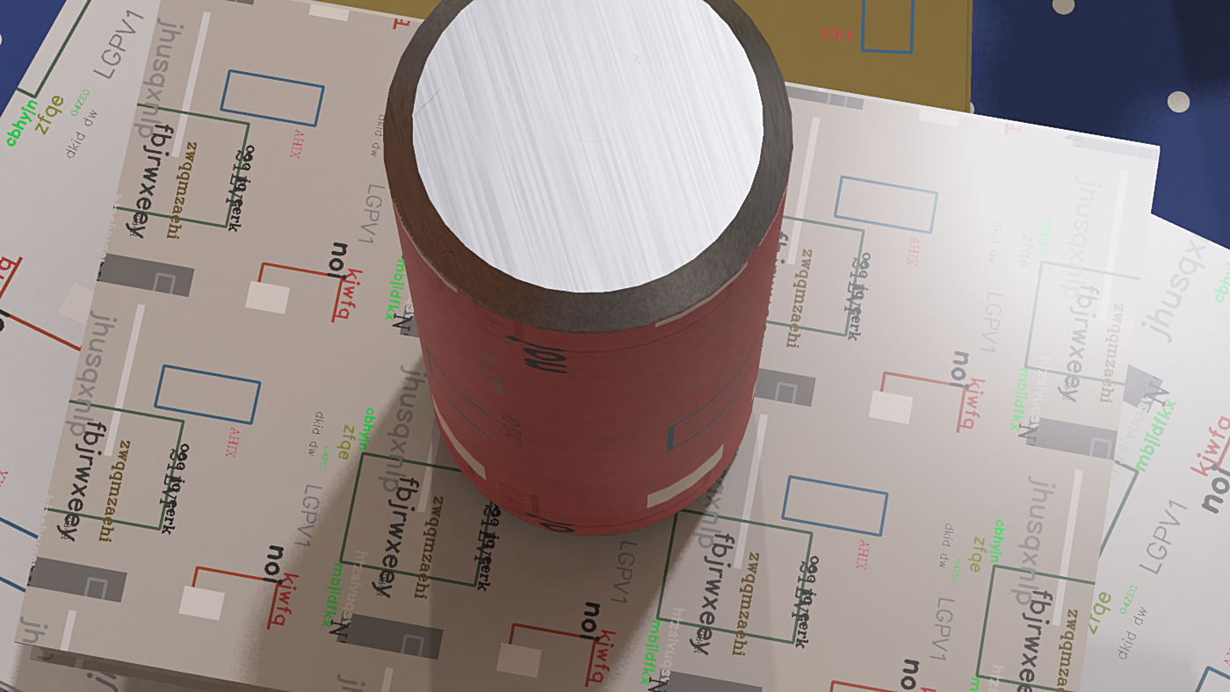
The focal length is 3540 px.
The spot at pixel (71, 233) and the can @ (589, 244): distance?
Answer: A string stretched from the spot at pixel (71, 233) to the can @ (589, 244) would measure 215 mm.
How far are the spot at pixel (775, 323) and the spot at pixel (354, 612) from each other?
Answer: The vector from the spot at pixel (775, 323) to the spot at pixel (354, 612) has a length of 84 mm.
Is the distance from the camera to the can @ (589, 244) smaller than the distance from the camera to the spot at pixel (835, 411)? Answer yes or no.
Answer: Yes
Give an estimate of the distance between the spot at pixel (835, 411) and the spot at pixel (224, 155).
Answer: In the real scene, the spot at pixel (835, 411) and the spot at pixel (224, 155) are separated by 111 mm, point to point.
